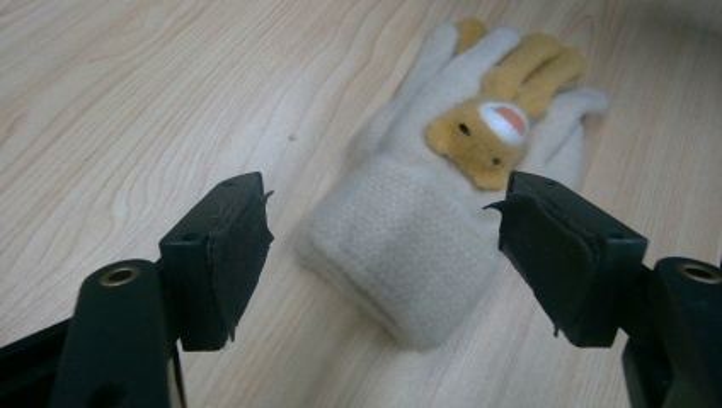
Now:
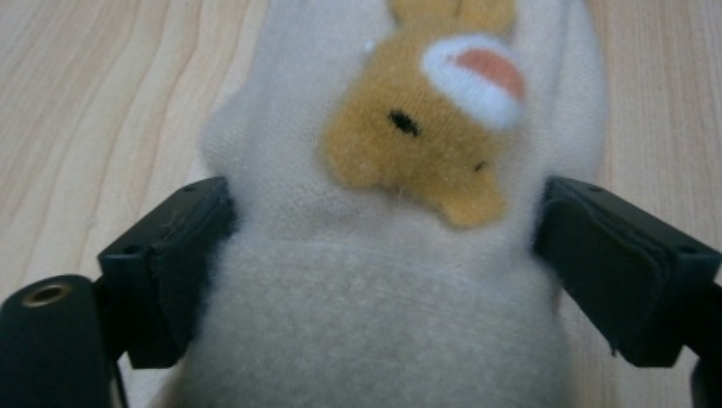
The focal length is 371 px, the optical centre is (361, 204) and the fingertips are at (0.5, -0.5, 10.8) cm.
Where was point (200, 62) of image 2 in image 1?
[369, 72]
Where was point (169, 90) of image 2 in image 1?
[348, 82]
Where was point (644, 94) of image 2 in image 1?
[605, 183]
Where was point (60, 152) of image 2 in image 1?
[280, 93]
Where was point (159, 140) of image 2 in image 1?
[337, 107]
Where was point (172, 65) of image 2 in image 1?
[353, 67]
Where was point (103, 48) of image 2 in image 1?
[314, 41]
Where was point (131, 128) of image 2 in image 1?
[324, 94]
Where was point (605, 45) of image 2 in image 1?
[595, 148]
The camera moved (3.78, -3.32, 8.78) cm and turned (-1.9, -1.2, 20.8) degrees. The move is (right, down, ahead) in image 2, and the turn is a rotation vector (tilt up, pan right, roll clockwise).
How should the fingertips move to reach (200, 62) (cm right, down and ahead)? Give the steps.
In image 1: (369, 72)
Lens distortion: small
With the camera's turn undone = (369, 72) rotated by (1.9, 1.2, -20.8) degrees = (327, 63)
Parallax in x = 327 - 200 = 127 px
Pixels from centre = 327 - 361 = -34 px
Depth = (focal length * move right - pixels from centre * move ahead) / parallax = (371 * 3.78 - (-34) * 8.78) / 127 = (1402.38 - (-298.52)) / 127 = 1700.9 / 127 = 13.4 cm
Right of the camera = (x - centre x) * depth / focal length = (200 - 361) * 13.4 / 371 = -5.8 cm
Down from the camera = (y - centre y) * depth / focal length = (62 - 204) * 13.4 / 371 = -5.1 cm
Offset = (right, down, depth) - fingertips = (-5.8, -5.1, 13.4) - (0.5, -0.5, 10.8) = (-6.3, -4.6, 2.6) cm
Between the fingers? no
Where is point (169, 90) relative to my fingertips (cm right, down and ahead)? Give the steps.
In image 1: (348, 82)
Lens distortion: small
With the camera's turn undone = (348, 82) rotated by (1.9, 1.2, -20.8) degrees = (310, 80)
Parallax in x = 310 - 169 = 141 px
Pixels from centre = 310 - 361 = -51 px
Depth = (focal length * move right - pixels from centre * move ahead) / parallax = (371 * 3.78 - (-51) * 8.78) / 141 = (1402.38 - (-447.78)) / 141 = 1850.16 / 141 = 13.1 cm
Right of the camera = (x - centre x) * depth / focal length = (169 - 361) * 13.1 / 371 = -6.8 cm
Down from the camera = (y - centre y) * depth / focal length = (90 - 204) * 13.1 / 371 = -4.0 cm
Offset = (right, down, depth) - fingertips = (-6.8, -4.0, 13.1) - (0.5, -0.5, 10.8) = (-7.3, -3.5, 2.3) cm
Between the fingers? no
